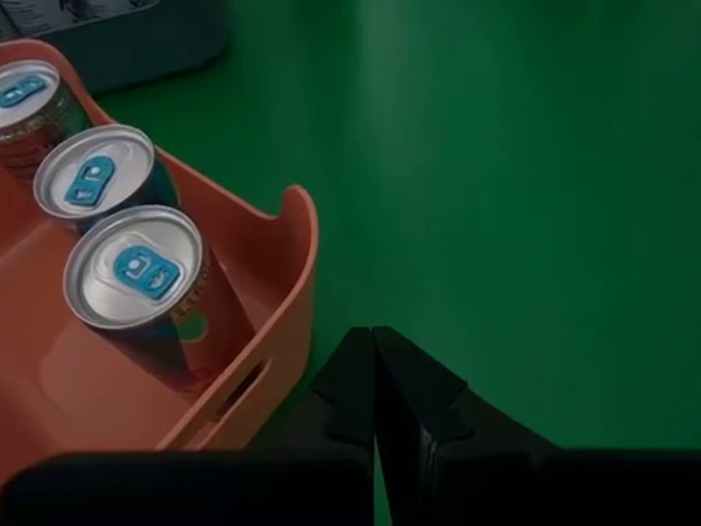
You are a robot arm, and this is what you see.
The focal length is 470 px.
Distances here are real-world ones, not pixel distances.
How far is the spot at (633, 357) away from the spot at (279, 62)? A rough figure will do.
Around 37 centimetres.
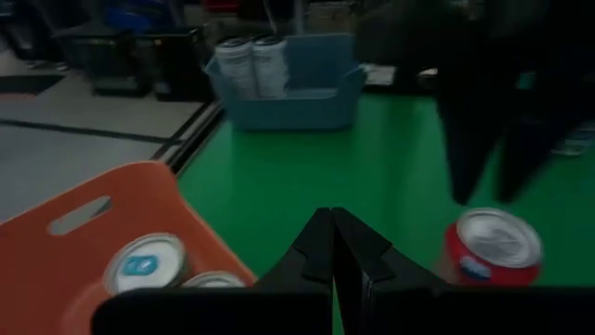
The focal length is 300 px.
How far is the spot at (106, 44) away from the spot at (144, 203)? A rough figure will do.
Around 269 centimetres.
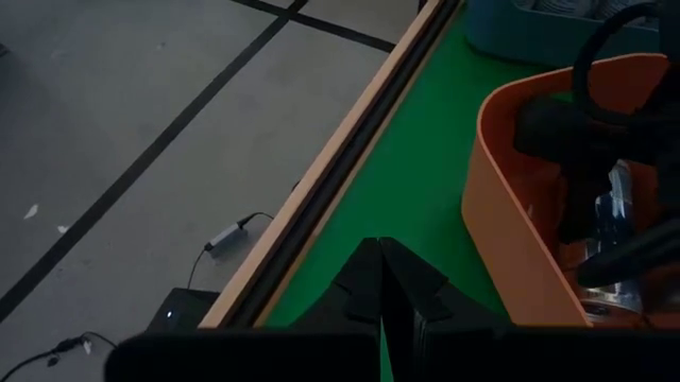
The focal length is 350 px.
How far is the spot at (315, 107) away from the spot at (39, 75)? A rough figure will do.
Around 142 centimetres.
